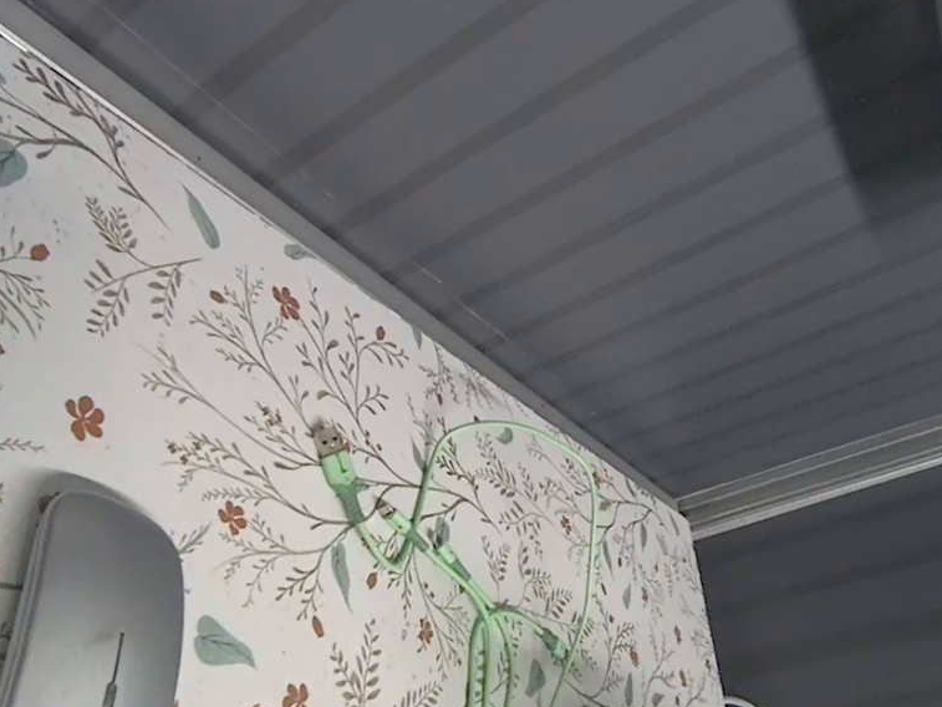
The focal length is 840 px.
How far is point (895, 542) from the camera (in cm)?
87.1
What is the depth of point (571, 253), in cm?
57.3
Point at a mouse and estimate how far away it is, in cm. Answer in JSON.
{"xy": [98, 624], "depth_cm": 27.3}
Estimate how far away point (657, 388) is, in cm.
74.9
